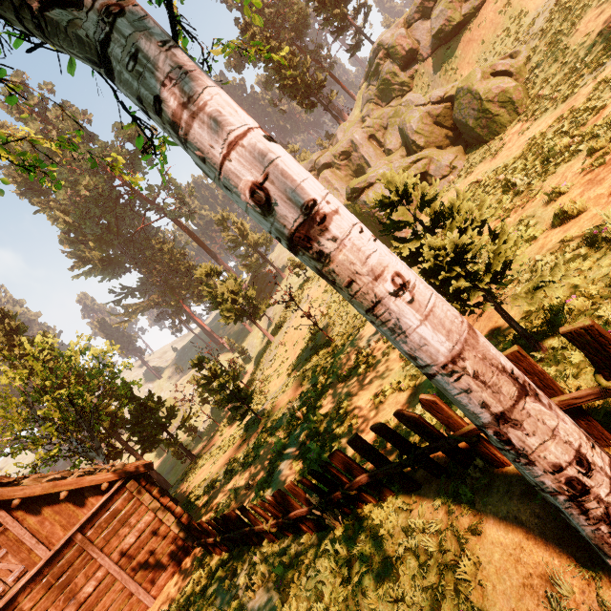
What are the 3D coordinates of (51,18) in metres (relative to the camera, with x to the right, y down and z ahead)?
(-1.65, -1.86, 1.99)

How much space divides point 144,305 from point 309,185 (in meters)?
65.3

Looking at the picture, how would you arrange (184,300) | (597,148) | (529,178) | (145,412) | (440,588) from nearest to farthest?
(440,588) < (597,148) < (529,178) < (145,412) < (184,300)

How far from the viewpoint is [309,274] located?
42188mm

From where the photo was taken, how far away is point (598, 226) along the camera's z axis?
18.9ft

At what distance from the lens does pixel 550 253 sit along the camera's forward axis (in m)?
6.64

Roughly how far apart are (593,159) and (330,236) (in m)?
9.94

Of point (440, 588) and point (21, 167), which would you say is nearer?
point (440, 588)

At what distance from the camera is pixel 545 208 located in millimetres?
8344

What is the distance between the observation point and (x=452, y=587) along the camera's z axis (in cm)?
344

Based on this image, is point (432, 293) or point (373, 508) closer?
point (432, 293)

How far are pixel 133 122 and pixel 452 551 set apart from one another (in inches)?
266

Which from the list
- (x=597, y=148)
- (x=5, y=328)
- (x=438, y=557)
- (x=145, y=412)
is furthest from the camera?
(x=5, y=328)

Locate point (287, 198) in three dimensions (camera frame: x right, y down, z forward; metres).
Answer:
(-0.12, -0.73, 2.06)

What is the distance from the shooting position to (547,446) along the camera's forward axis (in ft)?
7.47

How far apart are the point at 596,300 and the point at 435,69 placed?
2896 cm

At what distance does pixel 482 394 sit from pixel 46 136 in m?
74.7

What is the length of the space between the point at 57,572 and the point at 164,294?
55713 millimetres

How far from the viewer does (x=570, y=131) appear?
10.5 metres

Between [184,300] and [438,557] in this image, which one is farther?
[184,300]

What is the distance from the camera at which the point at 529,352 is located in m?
4.93

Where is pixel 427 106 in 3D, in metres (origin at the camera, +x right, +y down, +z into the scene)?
(8.09, -13.23, 20.31)

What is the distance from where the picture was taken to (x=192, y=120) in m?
2.04
